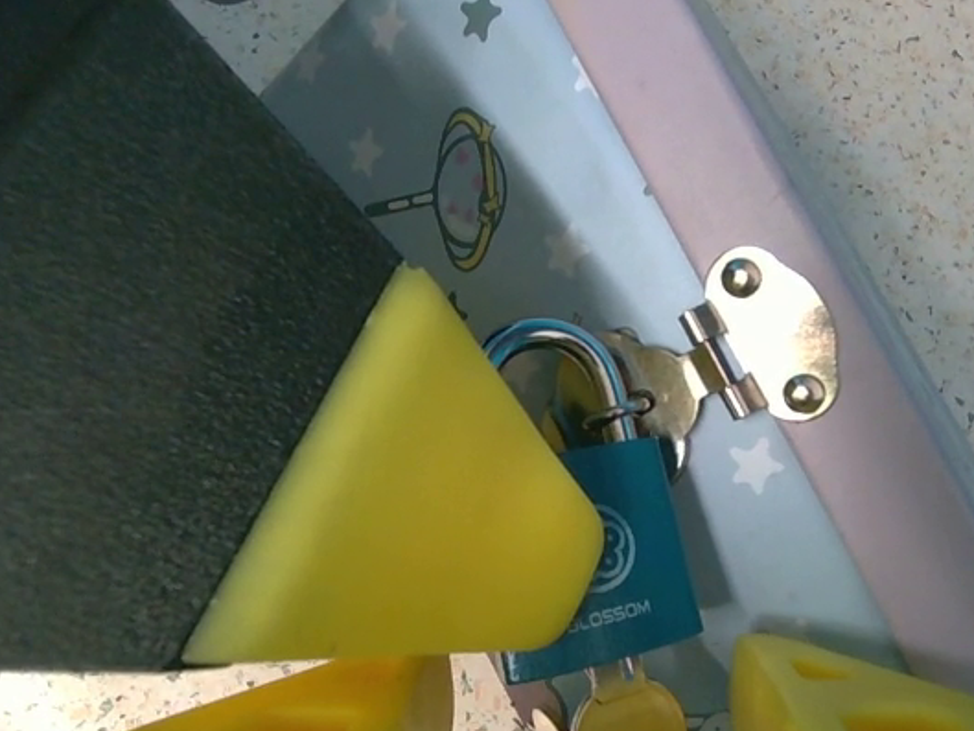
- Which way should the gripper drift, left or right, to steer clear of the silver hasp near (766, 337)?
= left
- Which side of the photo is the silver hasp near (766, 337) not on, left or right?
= left
